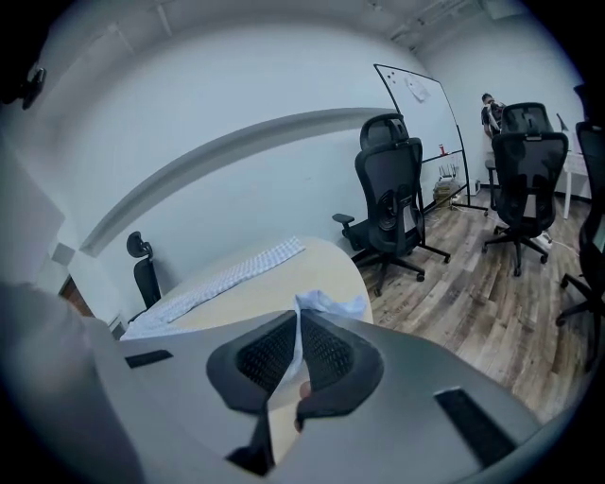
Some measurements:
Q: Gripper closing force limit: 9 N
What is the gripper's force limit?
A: The gripper's closing force limit is 9 N.
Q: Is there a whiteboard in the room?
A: Yes, there is.
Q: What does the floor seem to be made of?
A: It seems to be made of wood or wood-look planks.
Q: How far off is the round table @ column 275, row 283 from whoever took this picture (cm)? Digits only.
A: 35
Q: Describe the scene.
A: A gripper holds part of a light-colored cloth over a pale table with a curved edge, where a checked cloth also lies. Black office chairs stand around the room on a wood-look floor. A whiteboard and a person are in the background.
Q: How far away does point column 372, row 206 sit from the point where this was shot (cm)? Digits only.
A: 75
